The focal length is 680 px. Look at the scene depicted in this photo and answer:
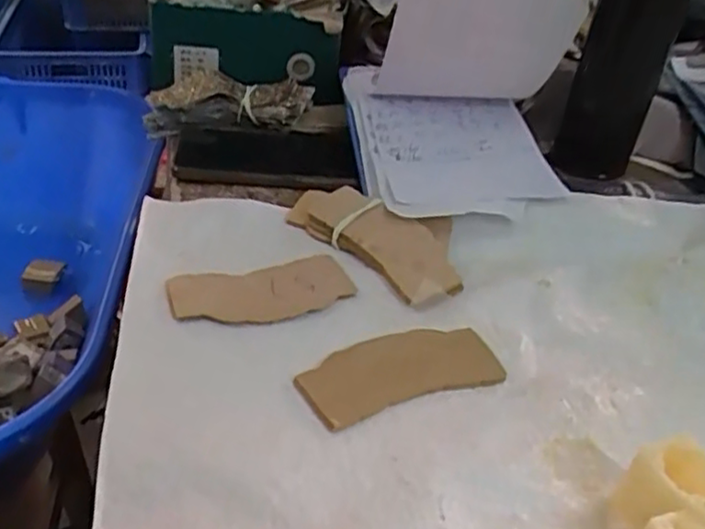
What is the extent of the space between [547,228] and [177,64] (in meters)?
0.344

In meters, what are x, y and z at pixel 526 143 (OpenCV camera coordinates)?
(0.139, -0.097, 0.563)

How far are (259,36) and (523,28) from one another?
0.245m

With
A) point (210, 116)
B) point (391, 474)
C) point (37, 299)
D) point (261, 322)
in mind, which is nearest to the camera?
point (391, 474)

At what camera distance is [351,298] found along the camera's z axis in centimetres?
42.3

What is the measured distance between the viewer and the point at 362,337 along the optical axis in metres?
0.396

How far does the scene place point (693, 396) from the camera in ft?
1.275

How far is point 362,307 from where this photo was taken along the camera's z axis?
41.8cm

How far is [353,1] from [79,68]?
56.56 inches

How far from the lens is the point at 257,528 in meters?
0.286

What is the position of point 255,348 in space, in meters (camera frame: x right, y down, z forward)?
(-0.053, 0.046, 0.372)

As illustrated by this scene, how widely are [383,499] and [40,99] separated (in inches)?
28.15

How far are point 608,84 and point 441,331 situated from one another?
35.9cm

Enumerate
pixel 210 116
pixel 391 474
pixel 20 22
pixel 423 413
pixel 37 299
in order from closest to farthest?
pixel 391 474
pixel 423 413
pixel 210 116
pixel 37 299
pixel 20 22

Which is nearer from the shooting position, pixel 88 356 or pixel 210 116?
pixel 88 356

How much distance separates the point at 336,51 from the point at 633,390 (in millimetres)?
368

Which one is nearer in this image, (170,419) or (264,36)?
(170,419)

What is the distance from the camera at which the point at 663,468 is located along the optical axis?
0.296 meters

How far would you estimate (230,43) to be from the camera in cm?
59.4

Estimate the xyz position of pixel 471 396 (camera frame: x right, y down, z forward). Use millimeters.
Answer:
(63, 70, 368)

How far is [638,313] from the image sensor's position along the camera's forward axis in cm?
45.1

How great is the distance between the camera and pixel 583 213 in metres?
0.511

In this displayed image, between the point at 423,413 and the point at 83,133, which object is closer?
the point at 423,413
